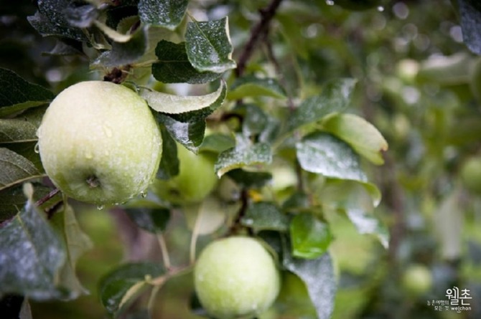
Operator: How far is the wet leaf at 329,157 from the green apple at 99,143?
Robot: About 18.6 centimeters
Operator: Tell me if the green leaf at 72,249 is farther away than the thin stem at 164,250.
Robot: No
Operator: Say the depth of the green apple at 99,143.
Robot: About 38.9 centimeters
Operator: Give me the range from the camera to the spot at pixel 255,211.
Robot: About 52.3 centimeters
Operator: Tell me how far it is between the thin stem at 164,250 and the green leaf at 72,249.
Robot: About 12.3 centimeters
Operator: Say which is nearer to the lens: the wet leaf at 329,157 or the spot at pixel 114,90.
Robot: The spot at pixel 114,90
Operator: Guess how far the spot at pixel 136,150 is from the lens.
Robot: About 39.8 centimeters
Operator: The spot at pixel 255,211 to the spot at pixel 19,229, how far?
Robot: About 18.8 centimeters
